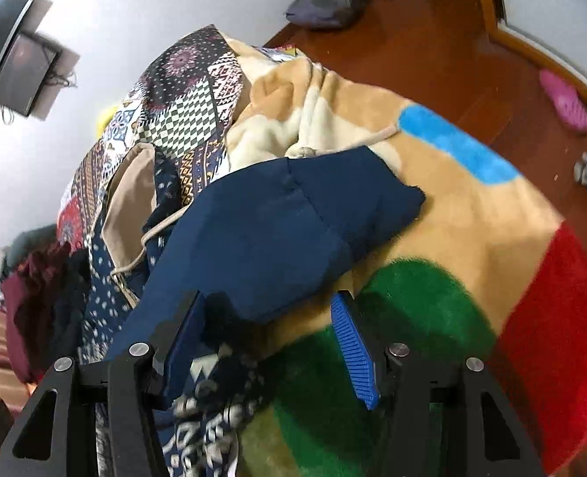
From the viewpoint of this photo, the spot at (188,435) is 0.115 m away.
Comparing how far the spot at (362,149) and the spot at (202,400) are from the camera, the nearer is the spot at (202,400).
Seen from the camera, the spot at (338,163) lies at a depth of 0.151 m.
